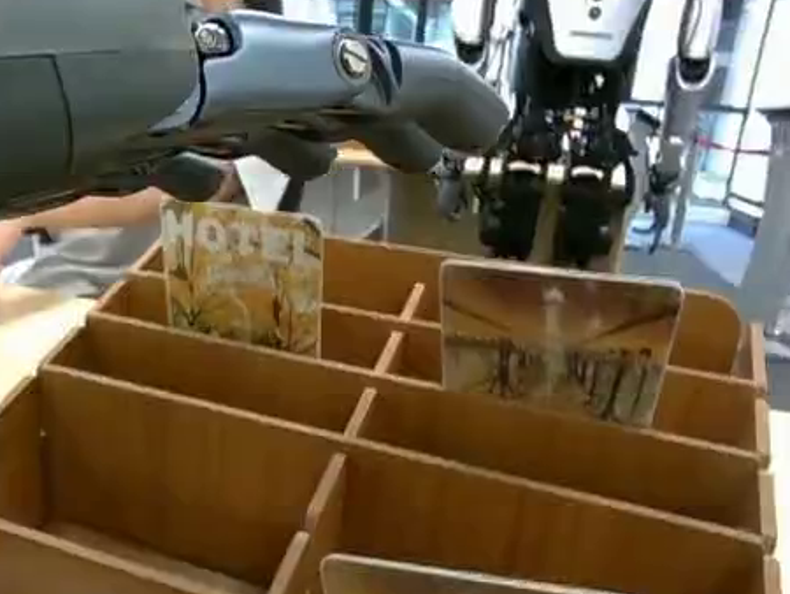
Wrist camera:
- I'm curious how wide the card at (x=557, y=334) is.
- Roughly 5.2 centimetres.
- the depth at the card at (x=557, y=334)?
- Roughly 18.1 centimetres.
